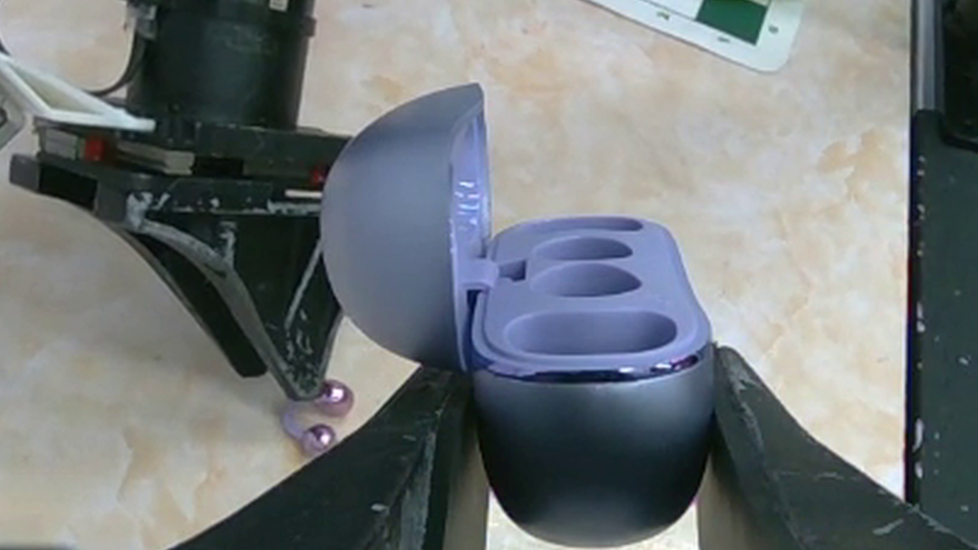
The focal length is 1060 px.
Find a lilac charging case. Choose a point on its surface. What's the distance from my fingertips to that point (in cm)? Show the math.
Where the fingertips would meet: at (588, 375), depth ≈ 14.9 cm
Lilac charging case: at (546, 305), depth ≈ 12.0 cm
Forward = object depth - fingertip depth = 12.0 - 14.9 = -2.9 cm
Right of the fingertips ≈ -0.5 cm
Down from the fingertips ≈ -1.2 cm
Straight-line distance = √(forward² + right² + down²) = √((-2.9)² + (-0.5)² + (-1.2)²) = 3.2 cm
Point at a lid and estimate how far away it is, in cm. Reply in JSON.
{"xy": [409, 191], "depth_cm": 11.2}
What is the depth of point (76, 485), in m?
0.38
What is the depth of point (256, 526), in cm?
8.3
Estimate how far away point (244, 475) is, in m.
0.40
